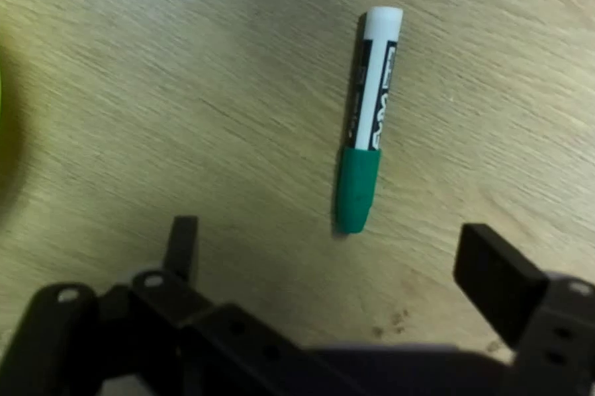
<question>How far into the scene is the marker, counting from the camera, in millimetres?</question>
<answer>279 millimeters</answer>
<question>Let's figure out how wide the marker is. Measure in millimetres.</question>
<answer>18 millimeters</answer>
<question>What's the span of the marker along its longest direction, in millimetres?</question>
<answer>130 millimeters</answer>
